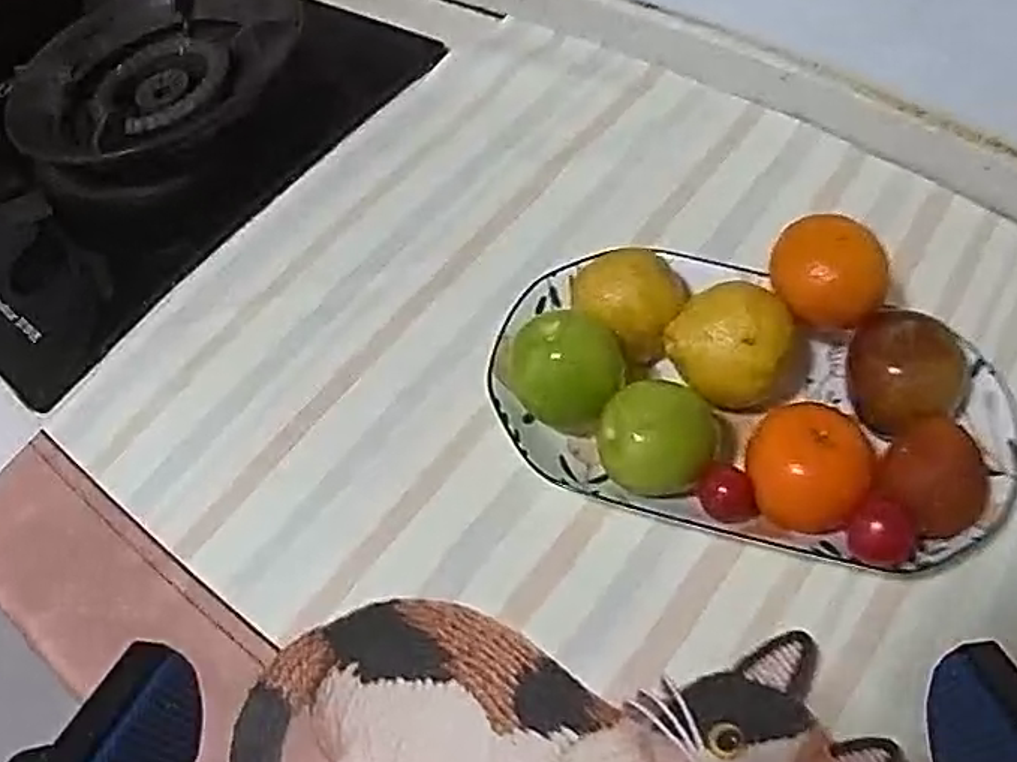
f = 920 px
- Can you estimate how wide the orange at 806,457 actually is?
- 6.0 cm
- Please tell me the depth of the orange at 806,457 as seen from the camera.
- 40.3 cm
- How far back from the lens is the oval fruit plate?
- 45.5 cm
